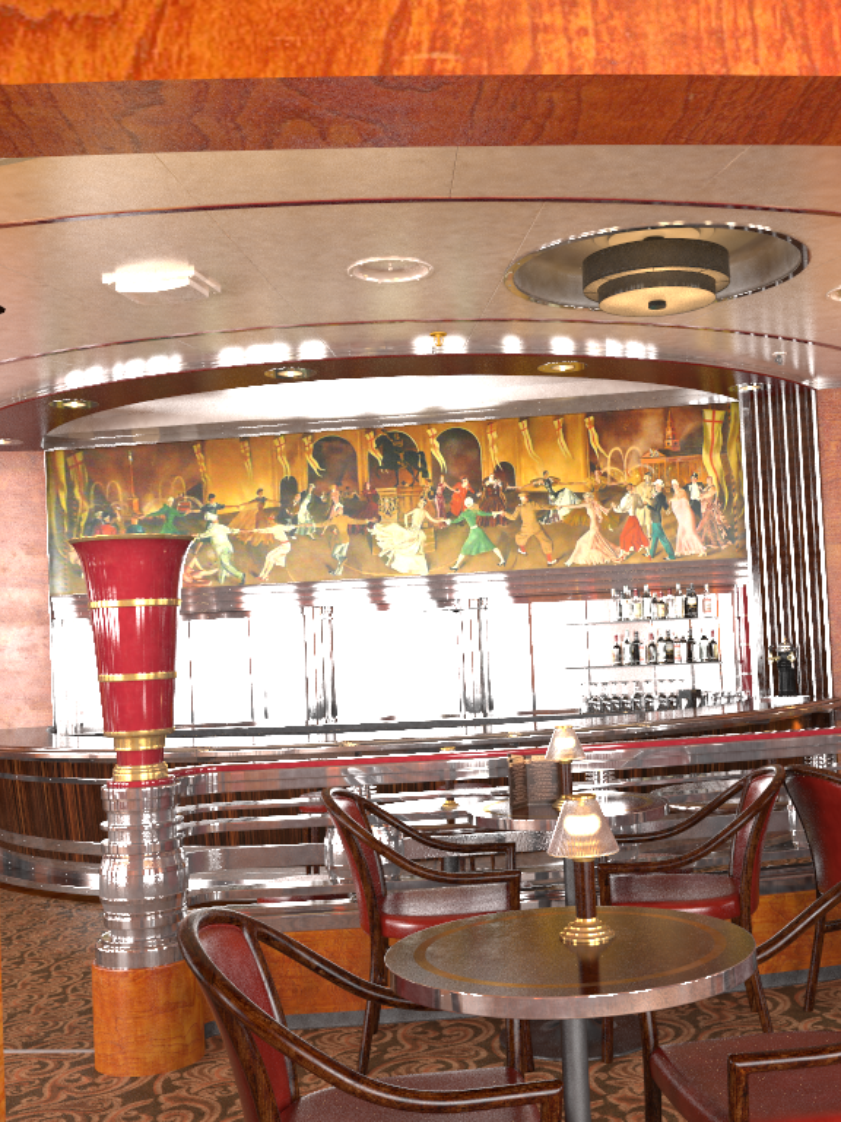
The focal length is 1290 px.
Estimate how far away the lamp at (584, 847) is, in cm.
231.5
